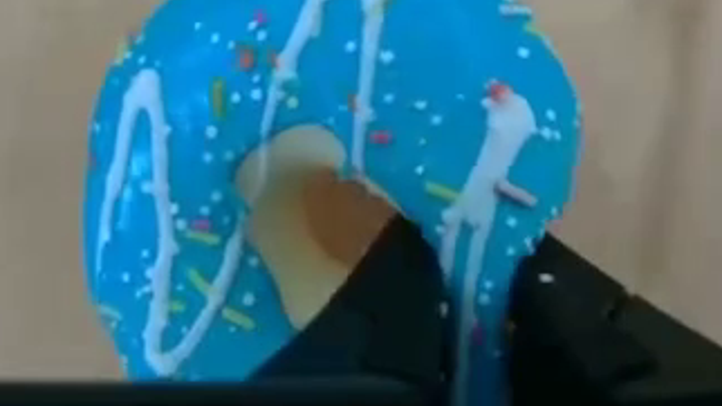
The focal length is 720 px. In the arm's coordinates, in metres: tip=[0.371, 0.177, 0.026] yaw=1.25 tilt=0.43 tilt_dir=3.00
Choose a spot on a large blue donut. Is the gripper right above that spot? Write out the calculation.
Large blue donut: pixel (344, 131)
Going straight down, the gripper lands at: (452, 209)
Gap right in the picture ≈ -0.015 m
Gap up in the picture ≈ 0.015 m
Picture right, in the arm's axes = (cos(yaw), sin(yaw)) = (cos(1.25), sin(1.25)) = (0.315, 0.949)
Picture up, in the arm's axes = (-sin(yaw), cos(yaw)) = (-0.949, 0.315)
Move = gap right × picture right + gap up × picture up = -0.015 × (0.315, 0.949) + 0.015 × (-0.949, 0.315) = (-0.019, -0.010) m
Target = tip + move = (0.371, 0.177) + (-0.019, -0.010) = (0.352, 0.167) m
Distance to move = √((-0.019)² + (-0.010)²) = 0.021 m
Lined up (within 0.02 m)? 0.021 ≥ 0.02, so no
